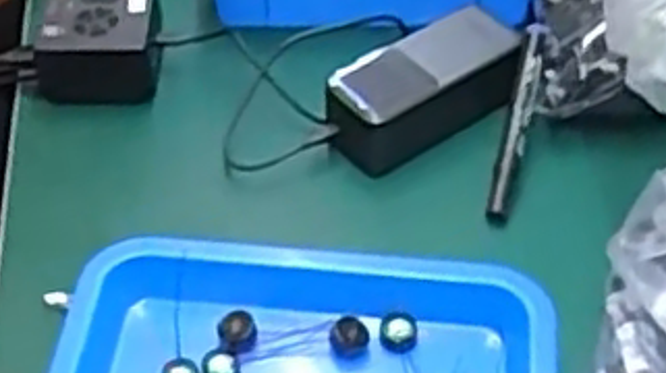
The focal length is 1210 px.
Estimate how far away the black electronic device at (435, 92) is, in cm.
77.3
